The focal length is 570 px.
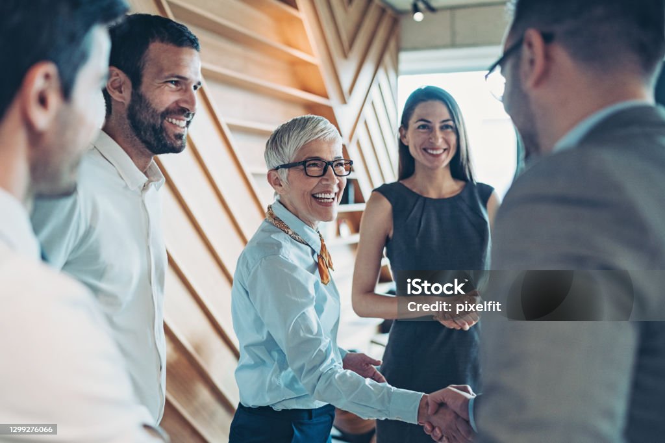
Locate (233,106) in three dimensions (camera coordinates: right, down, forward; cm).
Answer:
(-55, -64, 318)

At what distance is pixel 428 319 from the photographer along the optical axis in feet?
5.79

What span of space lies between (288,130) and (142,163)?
418mm

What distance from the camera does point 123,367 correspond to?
55 cm

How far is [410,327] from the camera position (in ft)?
5.79

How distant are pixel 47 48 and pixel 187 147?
2.10m

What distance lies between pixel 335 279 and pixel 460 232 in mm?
2429

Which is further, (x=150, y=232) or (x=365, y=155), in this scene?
(x=365, y=155)

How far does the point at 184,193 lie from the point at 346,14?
2.75m

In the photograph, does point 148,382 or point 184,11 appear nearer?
point 148,382

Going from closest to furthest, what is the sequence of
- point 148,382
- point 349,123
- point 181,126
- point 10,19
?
point 10,19 → point 148,382 → point 181,126 → point 349,123

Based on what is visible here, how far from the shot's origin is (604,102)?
67cm

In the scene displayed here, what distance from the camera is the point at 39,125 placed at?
21.1 inches

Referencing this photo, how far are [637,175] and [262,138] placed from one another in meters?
3.00

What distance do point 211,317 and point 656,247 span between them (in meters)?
2.26

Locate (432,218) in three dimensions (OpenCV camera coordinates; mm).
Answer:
(322, -9, 1827)

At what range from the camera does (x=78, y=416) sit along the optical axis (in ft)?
1.61

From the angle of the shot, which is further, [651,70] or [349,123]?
[349,123]

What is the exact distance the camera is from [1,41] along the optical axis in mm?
521

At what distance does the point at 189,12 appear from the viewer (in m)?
2.69

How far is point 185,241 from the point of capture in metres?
2.55

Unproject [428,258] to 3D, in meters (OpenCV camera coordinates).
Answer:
(0.30, 0.12, 1.79)

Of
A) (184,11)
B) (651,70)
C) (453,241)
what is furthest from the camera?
(184,11)
